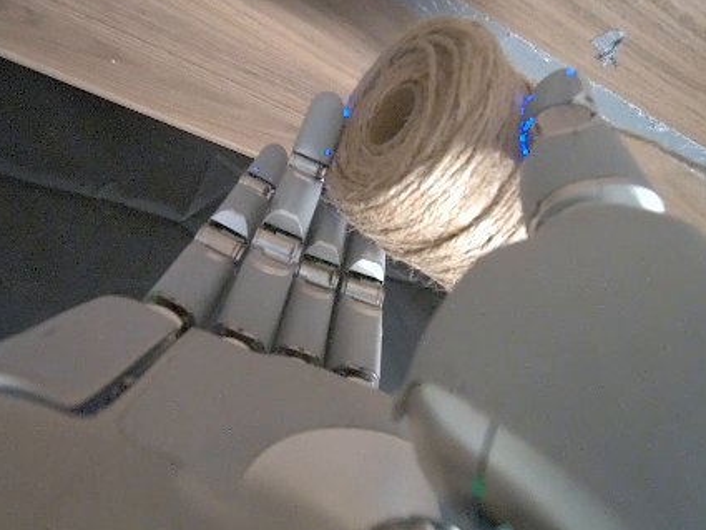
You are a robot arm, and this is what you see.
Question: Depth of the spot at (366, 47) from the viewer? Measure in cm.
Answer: Approximately 25.5 centimetres.

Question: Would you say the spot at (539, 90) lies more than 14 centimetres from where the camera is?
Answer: no

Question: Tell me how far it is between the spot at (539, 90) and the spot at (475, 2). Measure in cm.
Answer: Close to 14.6 centimetres.

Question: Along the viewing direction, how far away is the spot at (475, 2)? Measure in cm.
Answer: It's 21.5 centimetres away.

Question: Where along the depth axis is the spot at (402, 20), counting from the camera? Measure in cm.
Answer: 23.3 centimetres, roughly.

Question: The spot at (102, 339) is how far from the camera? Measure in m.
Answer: It's 0.063 metres away.

